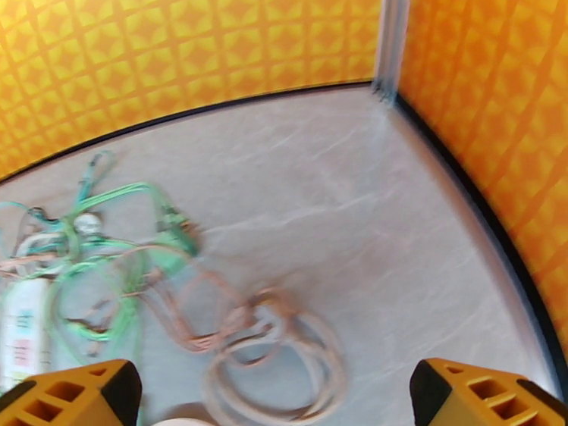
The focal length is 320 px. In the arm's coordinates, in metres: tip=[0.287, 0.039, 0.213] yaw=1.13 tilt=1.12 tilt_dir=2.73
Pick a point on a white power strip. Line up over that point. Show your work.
White power strip: pixel (21, 330)
Where the gripper would land: (293, 400)
Gap right in the picture ≈ -0.322 m
Gap up in the picture ≈ 0.032 m
Picture right, in the arm's axes = (cos(yaw), sin(yaw)) = (cos(1.13), sin(1.13)) = (0.427, 0.904)
Picture up, in the arm's axes = (-sin(yaw), cos(yaw)) = (-0.904, 0.427)
Move = gap right × picture right + gap up × picture up = -0.322 × (0.427, 0.904) + 0.032 × (-0.904, 0.427) = (-0.166, -0.277) m
Goal = tip + move = (0.287, 0.039) + (-0.166, -0.277) = (0.121, -0.238) m
Length of the move = √((-0.166)² + (-0.277)²) = 0.323 m
Lined up to begin with (within 0.02 m)? 0.323 ≥ 0.02, so no
